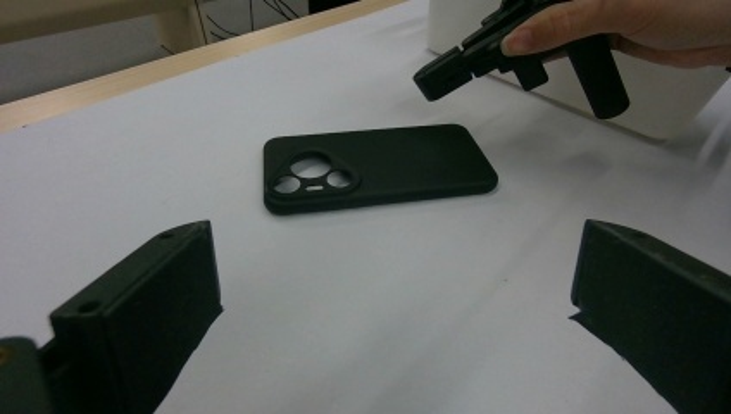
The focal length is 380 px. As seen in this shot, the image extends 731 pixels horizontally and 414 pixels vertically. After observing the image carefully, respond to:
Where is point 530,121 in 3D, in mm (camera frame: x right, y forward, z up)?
(151, 342, 79)

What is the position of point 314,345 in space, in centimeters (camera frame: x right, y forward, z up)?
(-2.6, 18.8, -6.9)

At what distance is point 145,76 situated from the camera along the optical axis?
16.11 inches

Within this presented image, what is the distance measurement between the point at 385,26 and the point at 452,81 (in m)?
0.259

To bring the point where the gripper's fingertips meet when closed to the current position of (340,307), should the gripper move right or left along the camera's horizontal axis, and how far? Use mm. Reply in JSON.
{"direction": "left", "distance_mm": 23}

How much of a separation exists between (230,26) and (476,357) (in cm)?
209.1

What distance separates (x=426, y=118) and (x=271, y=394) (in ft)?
0.839

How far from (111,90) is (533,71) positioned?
0.401 m

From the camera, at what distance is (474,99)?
36.7cm

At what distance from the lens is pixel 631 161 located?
0.306m

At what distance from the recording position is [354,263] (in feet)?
0.735

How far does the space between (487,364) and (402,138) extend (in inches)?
7.01

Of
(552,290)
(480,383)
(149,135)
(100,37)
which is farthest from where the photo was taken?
(100,37)

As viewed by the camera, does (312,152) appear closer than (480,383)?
No

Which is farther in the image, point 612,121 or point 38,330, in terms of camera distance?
point 612,121

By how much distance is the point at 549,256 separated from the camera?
234 mm

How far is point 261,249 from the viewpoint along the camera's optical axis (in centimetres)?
22.8

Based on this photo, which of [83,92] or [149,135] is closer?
[149,135]

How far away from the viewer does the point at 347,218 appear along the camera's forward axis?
0.249 meters

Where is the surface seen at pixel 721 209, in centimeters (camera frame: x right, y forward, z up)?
(25.8, 27.0, -0.2)

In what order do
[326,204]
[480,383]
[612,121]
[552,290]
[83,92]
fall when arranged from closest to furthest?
[480,383], [552,290], [326,204], [612,121], [83,92]

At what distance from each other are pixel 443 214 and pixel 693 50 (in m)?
0.175

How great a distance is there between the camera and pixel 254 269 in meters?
0.217

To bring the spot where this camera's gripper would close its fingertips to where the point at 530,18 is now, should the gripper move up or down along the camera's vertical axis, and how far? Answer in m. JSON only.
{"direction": "up", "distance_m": 0.133}

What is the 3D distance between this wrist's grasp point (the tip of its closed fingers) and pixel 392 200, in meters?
0.146

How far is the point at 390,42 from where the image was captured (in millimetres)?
457

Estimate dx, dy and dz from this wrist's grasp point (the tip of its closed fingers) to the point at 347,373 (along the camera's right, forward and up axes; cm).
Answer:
(-1.8, 6.5, -7.2)
